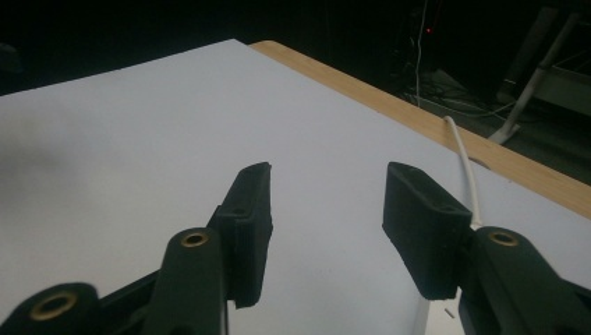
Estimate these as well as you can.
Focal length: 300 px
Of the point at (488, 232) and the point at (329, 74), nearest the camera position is the point at (488, 232).
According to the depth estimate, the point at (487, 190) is 35 cm from the camera.
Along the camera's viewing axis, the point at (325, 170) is 37 cm out.
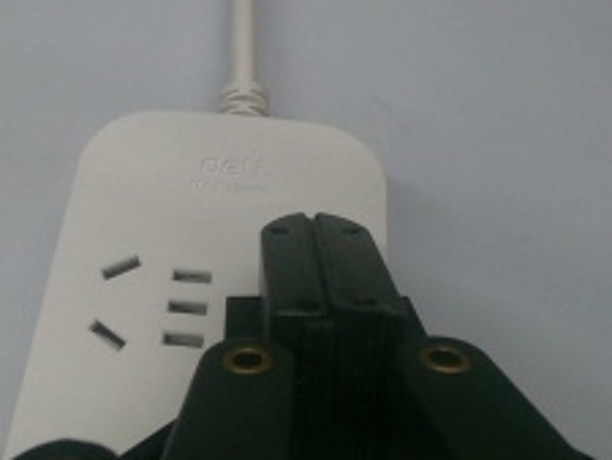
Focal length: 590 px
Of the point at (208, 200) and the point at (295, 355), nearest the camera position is the point at (295, 355).
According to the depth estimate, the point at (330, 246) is 9 cm from the camera.
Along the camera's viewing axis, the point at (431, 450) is 6 cm out.
